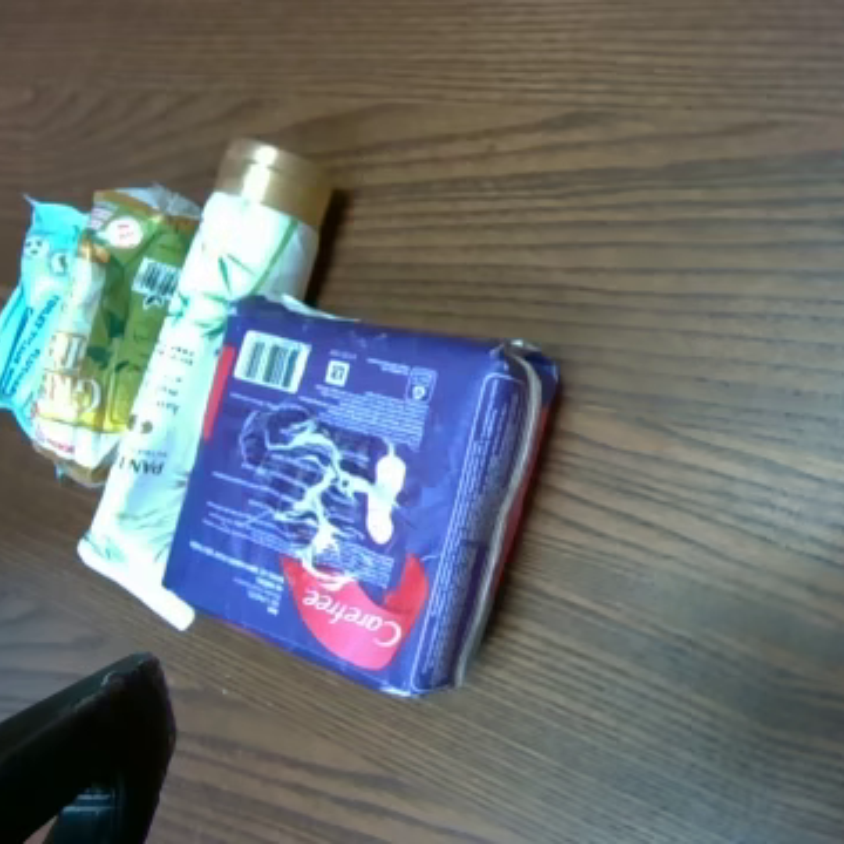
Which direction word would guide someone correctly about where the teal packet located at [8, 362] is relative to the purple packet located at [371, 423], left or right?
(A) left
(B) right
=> (A) left
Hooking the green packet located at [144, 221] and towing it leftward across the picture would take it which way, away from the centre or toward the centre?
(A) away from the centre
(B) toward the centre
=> (A) away from the centre
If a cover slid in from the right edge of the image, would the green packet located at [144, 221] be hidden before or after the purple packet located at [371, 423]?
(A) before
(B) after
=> (B) after
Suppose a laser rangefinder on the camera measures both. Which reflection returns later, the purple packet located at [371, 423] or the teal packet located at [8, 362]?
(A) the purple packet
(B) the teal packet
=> (B) the teal packet
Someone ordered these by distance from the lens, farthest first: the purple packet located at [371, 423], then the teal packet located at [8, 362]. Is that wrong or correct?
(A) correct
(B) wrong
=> (B) wrong
